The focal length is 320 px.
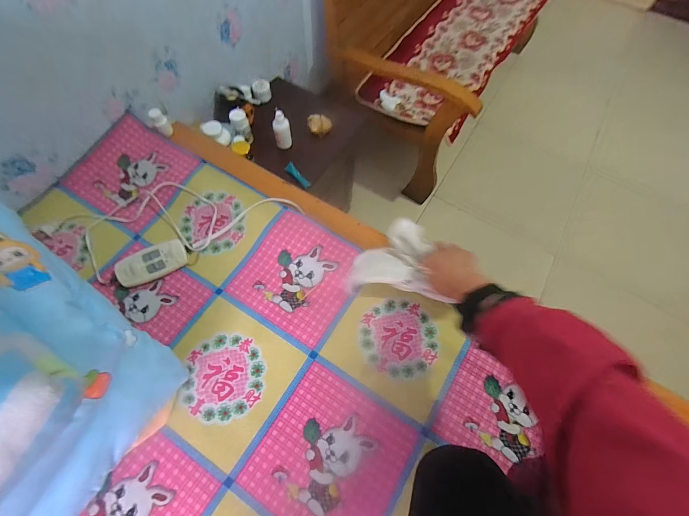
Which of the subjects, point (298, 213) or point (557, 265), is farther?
point (557, 265)

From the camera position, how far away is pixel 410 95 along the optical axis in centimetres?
121.2

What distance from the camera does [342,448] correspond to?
50.2cm

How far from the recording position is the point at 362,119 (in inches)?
44.51

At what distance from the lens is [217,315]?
0.581 meters

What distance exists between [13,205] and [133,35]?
38.8 cm

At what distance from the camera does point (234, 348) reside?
0.557 metres

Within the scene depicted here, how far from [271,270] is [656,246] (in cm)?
173.2

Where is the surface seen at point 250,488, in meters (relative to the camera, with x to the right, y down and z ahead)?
(-0.137, 0.337, 0.470)

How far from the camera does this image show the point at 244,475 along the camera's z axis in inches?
18.81

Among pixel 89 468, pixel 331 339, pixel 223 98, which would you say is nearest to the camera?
pixel 89 468

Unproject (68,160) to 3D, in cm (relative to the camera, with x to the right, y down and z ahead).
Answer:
(-54.4, -19.1, 63.4)

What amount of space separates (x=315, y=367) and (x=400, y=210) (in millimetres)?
1050

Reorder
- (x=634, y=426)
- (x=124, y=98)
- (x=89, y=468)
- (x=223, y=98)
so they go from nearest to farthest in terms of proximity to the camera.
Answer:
(x=634, y=426) → (x=89, y=468) → (x=124, y=98) → (x=223, y=98)

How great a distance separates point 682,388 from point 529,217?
103.2 cm

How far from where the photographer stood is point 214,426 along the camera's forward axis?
50.2 centimetres

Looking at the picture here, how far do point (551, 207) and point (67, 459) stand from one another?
2145mm

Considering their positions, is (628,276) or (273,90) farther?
(628,276)

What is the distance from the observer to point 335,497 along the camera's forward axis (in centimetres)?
47.3

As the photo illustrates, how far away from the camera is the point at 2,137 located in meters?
0.533

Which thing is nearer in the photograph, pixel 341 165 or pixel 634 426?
pixel 634 426

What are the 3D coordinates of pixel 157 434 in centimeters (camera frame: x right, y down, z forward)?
(-28.8, 27.2, 49.5)

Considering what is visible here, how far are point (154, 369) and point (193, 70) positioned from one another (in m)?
0.684
